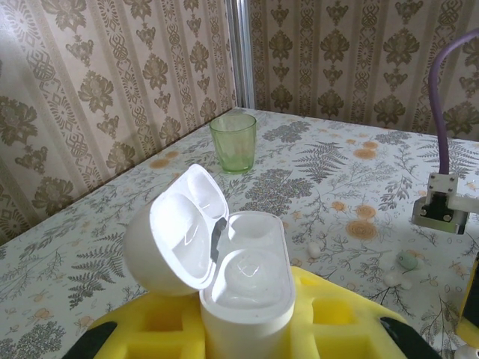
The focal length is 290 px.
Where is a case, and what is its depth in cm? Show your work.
Pixel: (247, 295)
Edges: (158, 196), (284, 332)
Size in the image = sqrt((284 - 158)^2 + (332 - 196)^2) = 185 px
True size ≈ 4.1 cm
Distance = focal length * true size / size in the image = 290 * 4.1 / 185 = 6.4 cm
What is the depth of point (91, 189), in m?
0.55
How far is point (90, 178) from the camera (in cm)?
54.7
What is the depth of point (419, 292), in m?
0.31
